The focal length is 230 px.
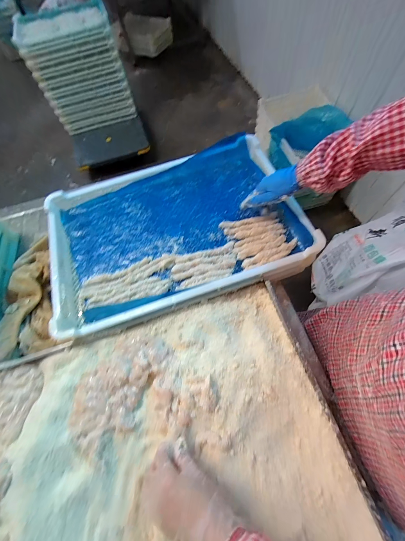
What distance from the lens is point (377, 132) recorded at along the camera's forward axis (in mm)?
338

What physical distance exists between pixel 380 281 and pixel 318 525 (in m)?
0.865

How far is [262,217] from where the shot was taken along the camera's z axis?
1.817 feet

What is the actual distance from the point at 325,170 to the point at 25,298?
680 mm

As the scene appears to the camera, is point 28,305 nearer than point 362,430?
No

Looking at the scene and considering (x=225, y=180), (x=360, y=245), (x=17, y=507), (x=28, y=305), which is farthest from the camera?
(x=360, y=245)

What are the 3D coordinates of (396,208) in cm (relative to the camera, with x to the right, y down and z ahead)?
(87.9, -28.3, 105.7)

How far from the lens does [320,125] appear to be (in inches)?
61.36

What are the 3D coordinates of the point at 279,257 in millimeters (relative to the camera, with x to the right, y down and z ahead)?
(170, -29, 514)

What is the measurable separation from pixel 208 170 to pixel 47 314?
1.773ft

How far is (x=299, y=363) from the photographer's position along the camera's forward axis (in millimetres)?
417

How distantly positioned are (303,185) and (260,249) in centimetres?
14.9

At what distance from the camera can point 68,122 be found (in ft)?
5.938

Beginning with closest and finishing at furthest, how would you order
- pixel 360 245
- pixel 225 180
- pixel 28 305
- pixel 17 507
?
pixel 17 507, pixel 28 305, pixel 225 180, pixel 360 245

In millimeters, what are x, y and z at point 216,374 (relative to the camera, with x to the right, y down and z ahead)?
(25, 185, 414)

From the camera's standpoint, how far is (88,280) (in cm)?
51.5

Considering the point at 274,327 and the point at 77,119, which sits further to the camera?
the point at 77,119

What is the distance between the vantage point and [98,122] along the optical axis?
6.351ft

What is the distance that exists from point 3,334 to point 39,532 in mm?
345

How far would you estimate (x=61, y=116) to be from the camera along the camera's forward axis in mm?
1742

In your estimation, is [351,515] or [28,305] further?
[28,305]

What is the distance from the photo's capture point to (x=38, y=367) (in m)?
0.448

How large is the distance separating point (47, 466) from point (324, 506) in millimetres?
426
